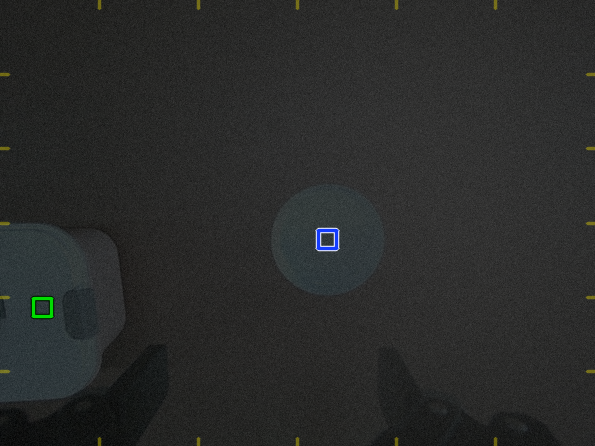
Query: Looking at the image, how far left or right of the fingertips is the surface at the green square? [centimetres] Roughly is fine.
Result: 32 cm to the left.
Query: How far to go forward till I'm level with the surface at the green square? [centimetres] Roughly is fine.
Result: 29 cm.
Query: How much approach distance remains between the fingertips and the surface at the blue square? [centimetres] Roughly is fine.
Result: 44 cm.
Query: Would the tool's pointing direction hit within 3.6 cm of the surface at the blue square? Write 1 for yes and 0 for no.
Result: 0
